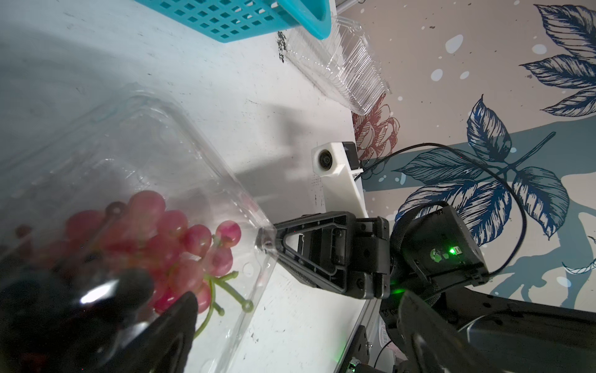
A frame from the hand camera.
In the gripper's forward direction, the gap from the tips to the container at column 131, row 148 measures 0.075 meters.
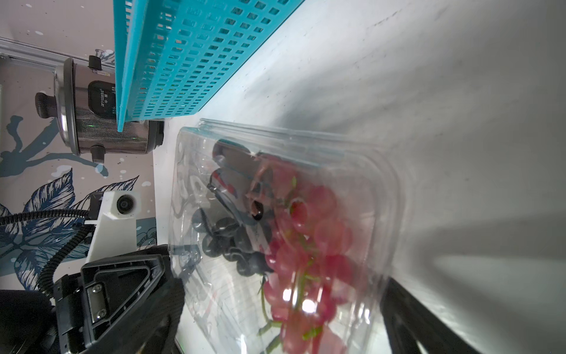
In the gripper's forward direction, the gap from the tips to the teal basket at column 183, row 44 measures 0.122 meters.
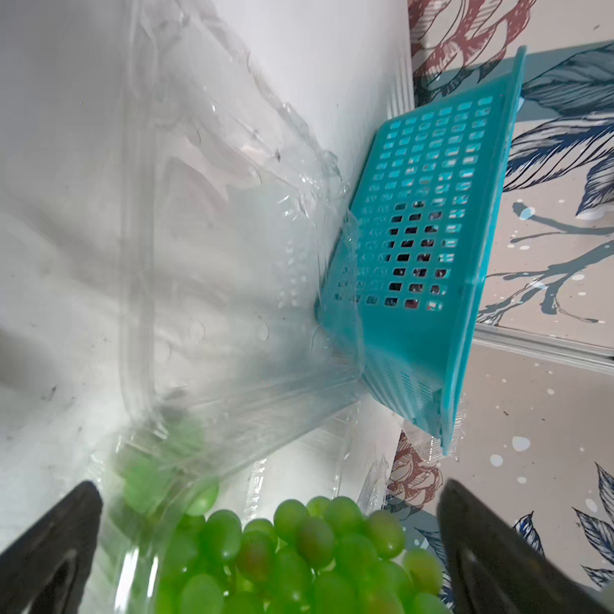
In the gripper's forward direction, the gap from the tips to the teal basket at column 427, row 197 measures 0.193 meters.
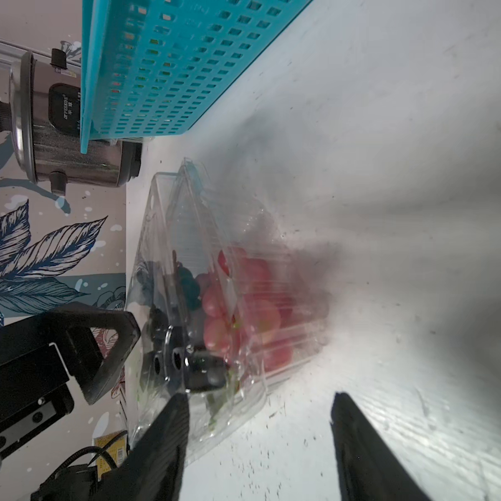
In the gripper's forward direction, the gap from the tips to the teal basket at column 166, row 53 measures 0.145 meters.
